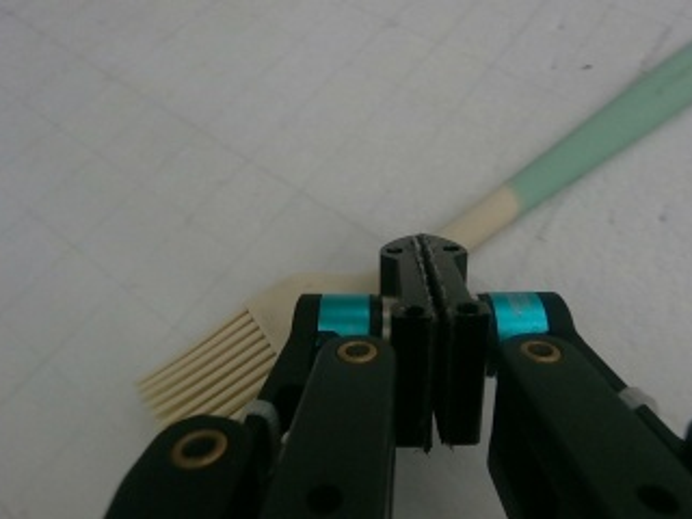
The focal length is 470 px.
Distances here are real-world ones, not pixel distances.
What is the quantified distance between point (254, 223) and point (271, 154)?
2.3 centimetres

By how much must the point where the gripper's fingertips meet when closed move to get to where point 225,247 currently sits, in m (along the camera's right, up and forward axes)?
(-0.046, 0.009, 0.012)

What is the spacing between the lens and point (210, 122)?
0.473 ft

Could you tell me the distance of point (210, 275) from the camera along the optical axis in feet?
0.396

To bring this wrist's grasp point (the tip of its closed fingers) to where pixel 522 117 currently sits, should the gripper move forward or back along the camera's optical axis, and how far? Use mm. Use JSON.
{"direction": "forward", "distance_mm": 24}

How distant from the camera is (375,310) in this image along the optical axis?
3.26 inches

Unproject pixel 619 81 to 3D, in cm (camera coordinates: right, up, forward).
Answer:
(8.4, 5.5, 13.9)

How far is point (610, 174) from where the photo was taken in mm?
125

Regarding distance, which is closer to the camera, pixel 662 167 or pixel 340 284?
pixel 340 284

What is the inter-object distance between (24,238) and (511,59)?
152 mm

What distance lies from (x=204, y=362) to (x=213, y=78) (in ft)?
0.303

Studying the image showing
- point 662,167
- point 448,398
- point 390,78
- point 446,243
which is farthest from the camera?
point 390,78

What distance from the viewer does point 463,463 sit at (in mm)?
94

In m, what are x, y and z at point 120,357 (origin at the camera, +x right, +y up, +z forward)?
(-0.053, -0.023, 0.113)

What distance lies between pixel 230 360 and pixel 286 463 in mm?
57

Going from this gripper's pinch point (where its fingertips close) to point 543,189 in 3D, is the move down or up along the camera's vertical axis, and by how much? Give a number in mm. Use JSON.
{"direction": "up", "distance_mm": 25}

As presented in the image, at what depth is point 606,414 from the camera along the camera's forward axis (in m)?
0.053

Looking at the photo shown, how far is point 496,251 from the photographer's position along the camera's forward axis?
0.117 m

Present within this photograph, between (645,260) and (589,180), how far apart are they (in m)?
0.026

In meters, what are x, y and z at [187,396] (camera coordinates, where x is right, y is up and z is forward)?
(-0.034, -0.029, 0.102)

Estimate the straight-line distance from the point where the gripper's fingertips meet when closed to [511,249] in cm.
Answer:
2.9

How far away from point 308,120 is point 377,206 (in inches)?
1.47

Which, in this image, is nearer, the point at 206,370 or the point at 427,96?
the point at 206,370

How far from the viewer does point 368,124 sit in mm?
139

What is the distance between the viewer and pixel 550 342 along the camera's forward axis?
0.067m

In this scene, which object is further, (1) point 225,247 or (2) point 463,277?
(1) point 225,247

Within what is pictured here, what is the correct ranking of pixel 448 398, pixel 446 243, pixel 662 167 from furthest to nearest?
pixel 662 167 > pixel 446 243 > pixel 448 398
